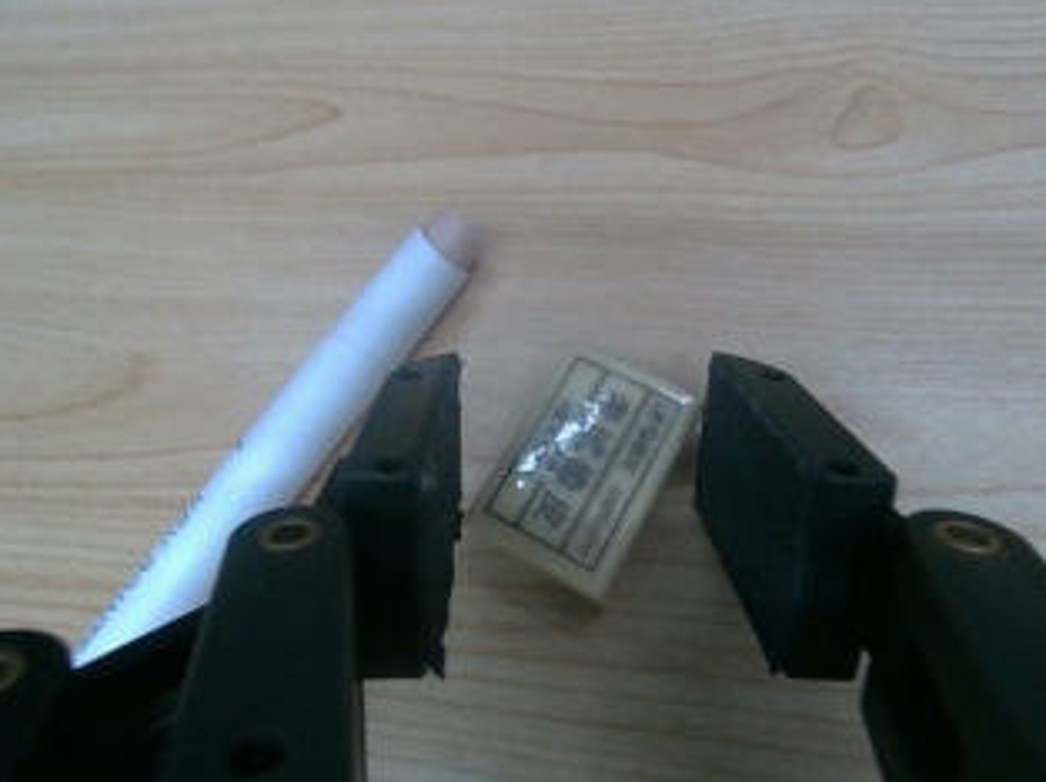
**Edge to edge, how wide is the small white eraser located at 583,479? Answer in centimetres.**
about 2.0 centimetres

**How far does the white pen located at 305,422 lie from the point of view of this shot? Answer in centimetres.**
about 11.7 centimetres

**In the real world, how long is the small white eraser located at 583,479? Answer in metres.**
about 0.031 metres

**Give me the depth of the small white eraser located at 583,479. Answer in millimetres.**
about 103 millimetres

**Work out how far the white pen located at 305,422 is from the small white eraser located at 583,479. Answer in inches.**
about 1.8 inches

